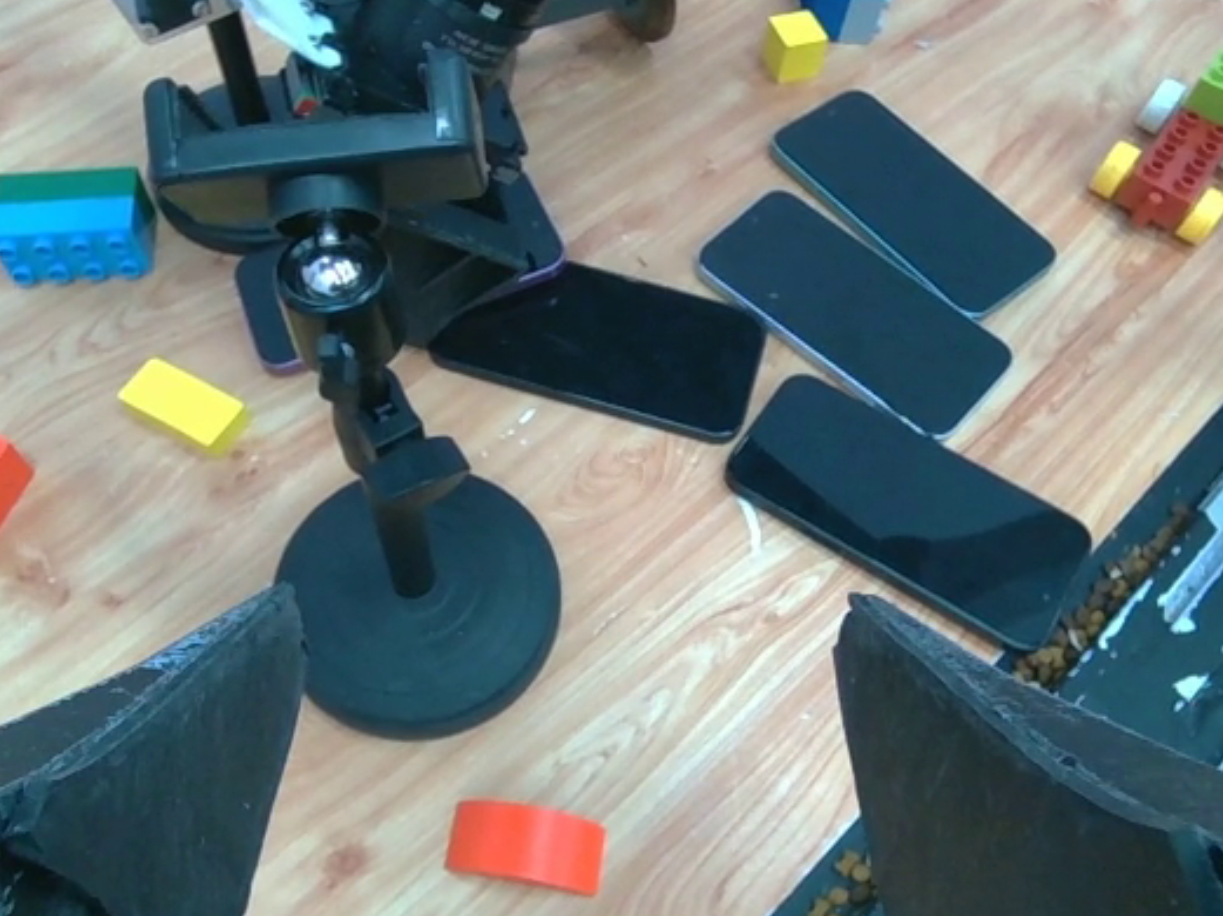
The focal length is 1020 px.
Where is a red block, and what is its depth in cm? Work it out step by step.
Position in the image: (524, 846)
Opposite edges: (449, 831), (604, 858)
Apparent size = sqrt((604 - 449)**2 + (858 - 831)**2) = 157 px
Real size ~ 5.5 cm
Depth = focal length * real size / apparent size = 1020 * 5.5 / 157 = 35.7 cm
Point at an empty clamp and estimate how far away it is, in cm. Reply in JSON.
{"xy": [320, 153], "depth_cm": 22.1}
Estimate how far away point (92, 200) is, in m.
0.454
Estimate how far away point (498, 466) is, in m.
0.436
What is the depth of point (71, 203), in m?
0.453
